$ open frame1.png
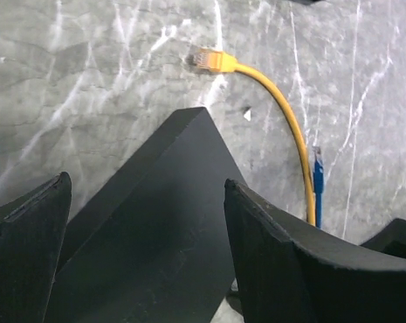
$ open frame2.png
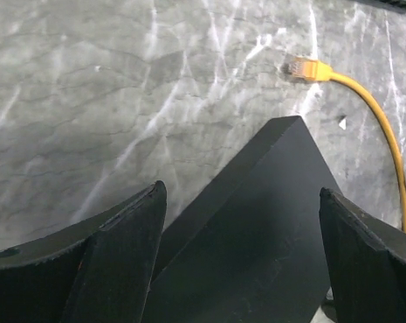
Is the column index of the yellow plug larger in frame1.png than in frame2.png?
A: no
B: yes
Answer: A
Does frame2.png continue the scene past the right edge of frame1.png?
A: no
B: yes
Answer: A
